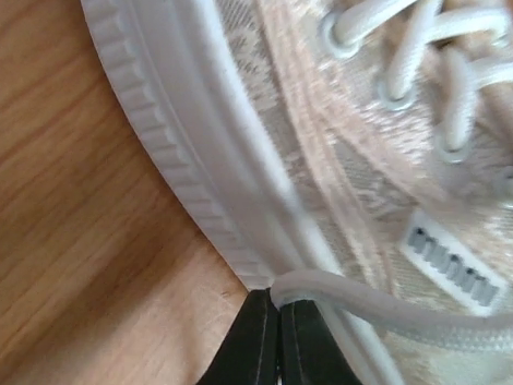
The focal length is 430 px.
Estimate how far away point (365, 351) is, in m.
0.09
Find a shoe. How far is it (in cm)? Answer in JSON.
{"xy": [317, 60], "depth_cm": 7.9}
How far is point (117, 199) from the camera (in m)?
0.11
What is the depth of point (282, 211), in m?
0.08
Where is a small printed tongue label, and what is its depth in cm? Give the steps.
Pixel: (442, 259)
Endpoints: (407, 228), (497, 305)
Apparent size = √((497 − 407)² + (305 − 228)²) = 118 px
Physical size ≈ 2.4 cm
Distance = focal length × physical size ÷ apparent size = 430 × 2.4 ÷ 118 = 8.7 cm
